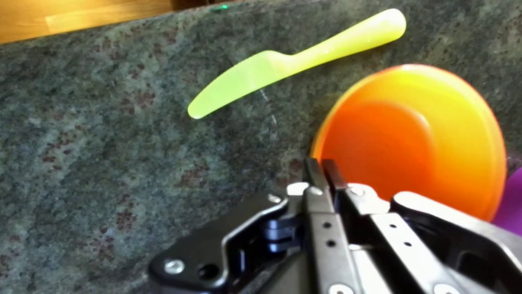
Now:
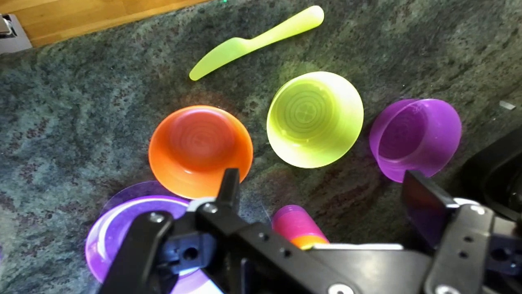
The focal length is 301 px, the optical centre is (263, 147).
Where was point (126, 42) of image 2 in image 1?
[84, 50]
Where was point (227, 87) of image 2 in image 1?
[252, 133]
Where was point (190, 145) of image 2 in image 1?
hidden
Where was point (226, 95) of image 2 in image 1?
[249, 147]
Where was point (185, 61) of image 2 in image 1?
[183, 86]
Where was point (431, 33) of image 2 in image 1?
out of view
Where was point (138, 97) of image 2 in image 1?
[91, 146]
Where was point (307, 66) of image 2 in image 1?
hidden
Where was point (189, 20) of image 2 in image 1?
[195, 22]
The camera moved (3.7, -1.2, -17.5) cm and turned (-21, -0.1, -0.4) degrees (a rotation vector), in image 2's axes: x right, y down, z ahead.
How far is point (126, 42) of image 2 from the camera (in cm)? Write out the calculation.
Same point in image 1: (84, 50)
Lens distortion: small
Without the rotation = (84, 50) rotated by (21, 0.1, 0.4) degrees = (46, -97)
Shift in y = -97 − 42 = -139 px
Pixels from centre = -97 − 147 = -244 px
Depth = (focal length × move down − pixels from centre × move ahead) ÷ shift = (301 × (-1.2) − (-244) × (-17.5)) ÷ (-139) = (-361.2 − 4270) ÷ (-139) = -4631.2 ÷ (-139) = 33.3 cm
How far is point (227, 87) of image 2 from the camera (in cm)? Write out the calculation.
Same point in image 1: (252, 133)
Lens distortion: small
Without the rotation = (252, 133) rotated by (21, 0.1, 0.4) degrees = (252, 15)
Shift in y = 15 − 87 = -72 px
Pixels from centre = 15 − 147 = -132 px
Depth = (focal length × move down − pixels from centre × move ahead) ÷ shift = (301 × (-1.2) − (-132) × (-17.5)) ÷ (-72) = (-361.2 − 2310) ÷ (-72) = -2671.2 ÷ (-72) = 37.1 cm
